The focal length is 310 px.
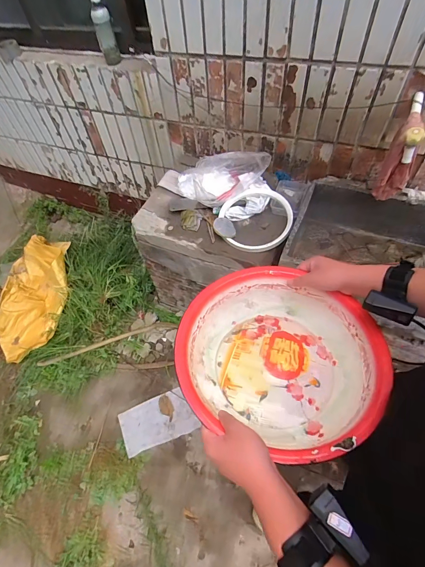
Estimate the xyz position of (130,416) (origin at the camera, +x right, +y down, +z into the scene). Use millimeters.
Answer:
(-383, 611, 1431)

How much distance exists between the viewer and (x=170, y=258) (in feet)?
4.285

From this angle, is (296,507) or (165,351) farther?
(165,351)

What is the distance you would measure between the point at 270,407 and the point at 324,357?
0.150 metres

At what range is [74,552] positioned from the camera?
1.157 m

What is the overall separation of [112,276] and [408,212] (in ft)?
4.431

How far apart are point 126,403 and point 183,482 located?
42.7 cm

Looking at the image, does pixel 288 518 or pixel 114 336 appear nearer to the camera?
pixel 288 518

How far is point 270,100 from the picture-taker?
3.623 ft

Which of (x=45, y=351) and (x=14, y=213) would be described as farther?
(x=14, y=213)

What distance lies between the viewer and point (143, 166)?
5.282 ft

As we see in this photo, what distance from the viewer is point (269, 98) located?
1.101m

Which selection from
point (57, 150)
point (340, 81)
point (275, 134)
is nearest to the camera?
point (340, 81)

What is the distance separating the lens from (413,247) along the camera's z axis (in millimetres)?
1187

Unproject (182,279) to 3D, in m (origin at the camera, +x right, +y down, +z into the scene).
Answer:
(-0.142, -0.022, 1.440)

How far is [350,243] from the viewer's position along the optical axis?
126.1cm

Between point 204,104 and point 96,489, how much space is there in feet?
5.279

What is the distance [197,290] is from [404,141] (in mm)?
929

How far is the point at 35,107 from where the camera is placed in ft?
5.059

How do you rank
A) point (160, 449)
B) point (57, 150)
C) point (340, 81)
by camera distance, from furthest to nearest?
point (57, 150) > point (160, 449) > point (340, 81)

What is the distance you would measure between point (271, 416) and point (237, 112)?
1.078 metres

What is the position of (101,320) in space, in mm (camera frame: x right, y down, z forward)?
(-596, 192, 1634)

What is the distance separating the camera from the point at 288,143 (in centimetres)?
123.3
